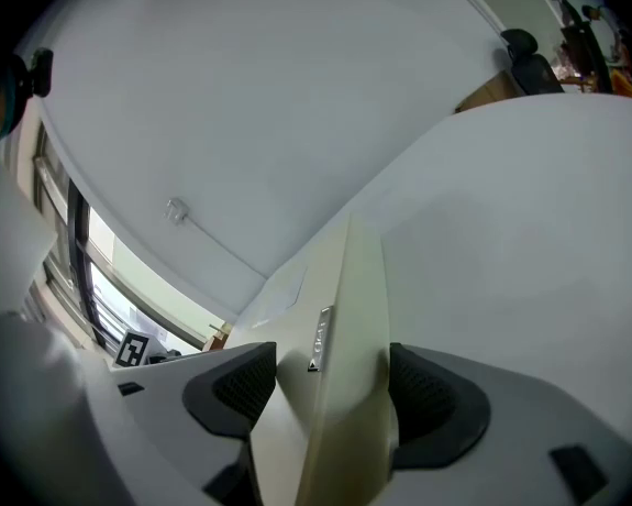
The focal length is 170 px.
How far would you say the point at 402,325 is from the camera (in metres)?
0.107

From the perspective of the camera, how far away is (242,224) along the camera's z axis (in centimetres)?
61.2

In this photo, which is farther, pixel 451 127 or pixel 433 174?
pixel 451 127

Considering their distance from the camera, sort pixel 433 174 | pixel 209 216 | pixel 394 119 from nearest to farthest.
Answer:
pixel 433 174 → pixel 394 119 → pixel 209 216

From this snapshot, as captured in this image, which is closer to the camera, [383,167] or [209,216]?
[383,167]

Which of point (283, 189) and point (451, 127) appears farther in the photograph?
point (283, 189)

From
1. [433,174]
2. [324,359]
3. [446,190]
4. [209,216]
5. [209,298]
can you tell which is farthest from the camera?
[209,298]

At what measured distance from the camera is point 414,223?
172 mm

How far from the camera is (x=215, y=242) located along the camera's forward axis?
638 millimetres

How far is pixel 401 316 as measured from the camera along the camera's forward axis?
113mm

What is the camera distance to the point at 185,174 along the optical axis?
520 mm

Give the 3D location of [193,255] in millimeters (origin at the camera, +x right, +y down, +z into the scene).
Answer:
(-543, 7, 658)

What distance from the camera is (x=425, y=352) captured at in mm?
60

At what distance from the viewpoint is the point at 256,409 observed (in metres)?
0.063

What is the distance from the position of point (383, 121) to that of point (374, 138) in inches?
2.81

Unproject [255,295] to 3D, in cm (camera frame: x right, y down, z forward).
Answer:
(-28.5, 19.6, 74.6)

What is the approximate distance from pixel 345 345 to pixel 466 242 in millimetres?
121

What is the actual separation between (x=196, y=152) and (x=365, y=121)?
23.77 inches

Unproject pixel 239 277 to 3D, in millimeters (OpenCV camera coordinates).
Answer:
(-345, 108, 708)

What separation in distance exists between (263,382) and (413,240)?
0.579ft

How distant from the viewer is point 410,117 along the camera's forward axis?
0.457 meters

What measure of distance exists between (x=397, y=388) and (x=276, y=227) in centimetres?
60.9

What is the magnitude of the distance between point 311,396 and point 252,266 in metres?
0.680
